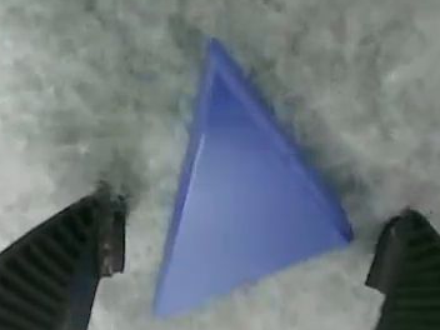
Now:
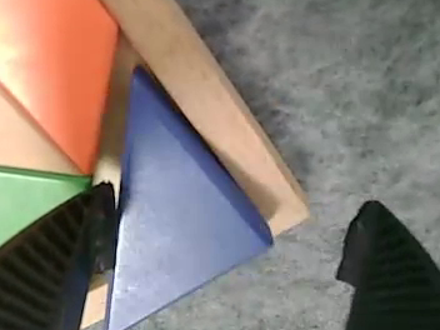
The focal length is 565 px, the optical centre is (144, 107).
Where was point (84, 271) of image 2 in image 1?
on the gripper
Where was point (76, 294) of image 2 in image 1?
on the gripper
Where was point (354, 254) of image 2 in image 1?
on the gripper
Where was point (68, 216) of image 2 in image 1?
on the gripper
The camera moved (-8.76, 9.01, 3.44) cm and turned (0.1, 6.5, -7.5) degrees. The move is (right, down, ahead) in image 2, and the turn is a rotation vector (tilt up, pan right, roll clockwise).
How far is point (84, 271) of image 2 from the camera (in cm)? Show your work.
Match in image 1: it moves with the camera, so can't triangulate
Depth ~ 10.8 cm
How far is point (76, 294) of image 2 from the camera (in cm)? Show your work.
Match in image 1: it moves with the camera, so can't triangulate
Depth ~ 10.2 cm
